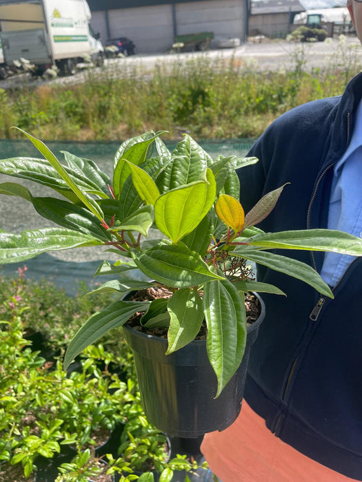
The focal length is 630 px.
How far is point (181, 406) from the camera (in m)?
0.802
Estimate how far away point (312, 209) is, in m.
0.970
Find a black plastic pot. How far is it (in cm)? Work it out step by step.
Position in the image: (187, 384)
Opposite edges: (136, 366), (240, 403)
Apparent size = √((240 − 136)² + (403 − 366)²) = 110 px
Real size ≈ 14.2 cm
Distance from the camera = focal length × real size ÷ apparent size = 630 × 14.2 ÷ 110 = 81.3 cm
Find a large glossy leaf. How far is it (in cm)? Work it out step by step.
Position in the image: (225, 329)
Opposite edges: (219, 394), (223, 279)
Apparent size = √((223 − 219)² + (394 − 279)²) = 115 px
Real size ≈ 12.2 cm
Distance from the camera = focal length × real size ÷ apparent size = 630 × 12.2 ÷ 115 = 66.8 cm
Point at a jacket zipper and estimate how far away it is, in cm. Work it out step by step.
Position in the image: (320, 299)
Opposite edges: (276, 432), (347, 112)
Apparent size = √((347 − 276)² + (432 − 112)²) = 328 px
Real size ≈ 50.3 cm
Distance from the camera = focal length × real size ÷ apparent size = 630 × 50.3 ÷ 328 = 96.6 cm
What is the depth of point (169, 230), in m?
0.678
